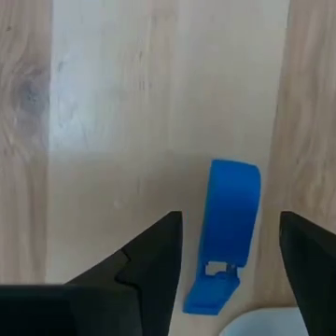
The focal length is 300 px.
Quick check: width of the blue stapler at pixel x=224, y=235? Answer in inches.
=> 0.7 inches
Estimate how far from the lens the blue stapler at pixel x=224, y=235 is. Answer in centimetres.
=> 11.1 centimetres
